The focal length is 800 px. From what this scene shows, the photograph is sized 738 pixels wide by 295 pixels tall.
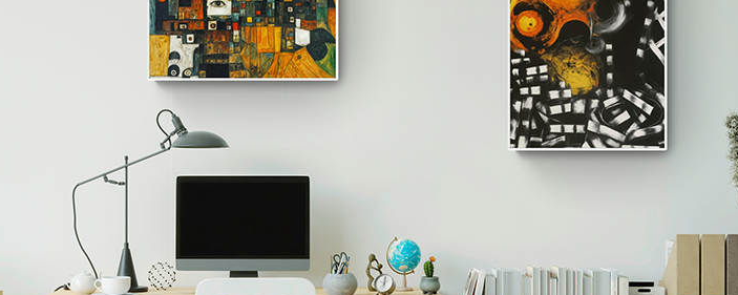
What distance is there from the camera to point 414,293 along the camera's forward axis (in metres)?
3.06

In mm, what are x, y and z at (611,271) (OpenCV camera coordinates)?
(905, 474, 3121)

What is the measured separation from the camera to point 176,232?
10.1 ft

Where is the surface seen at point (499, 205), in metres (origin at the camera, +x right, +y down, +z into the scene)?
(0.53, 0.25, 3.40)

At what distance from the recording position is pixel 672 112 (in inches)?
138

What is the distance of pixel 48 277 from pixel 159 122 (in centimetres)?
81

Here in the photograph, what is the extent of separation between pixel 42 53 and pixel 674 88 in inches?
104

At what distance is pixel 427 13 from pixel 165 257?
4.91 feet

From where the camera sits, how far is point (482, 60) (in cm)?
343

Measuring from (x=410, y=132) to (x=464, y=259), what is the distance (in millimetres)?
575

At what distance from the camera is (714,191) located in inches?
138

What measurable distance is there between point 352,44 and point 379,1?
0.21m

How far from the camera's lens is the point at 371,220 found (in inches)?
131

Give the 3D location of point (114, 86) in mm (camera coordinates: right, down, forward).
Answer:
(-1065, -256, 3248)

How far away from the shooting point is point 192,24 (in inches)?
127

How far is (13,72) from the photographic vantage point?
3208 mm

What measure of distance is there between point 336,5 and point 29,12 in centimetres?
128

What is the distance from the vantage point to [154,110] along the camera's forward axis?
3263mm
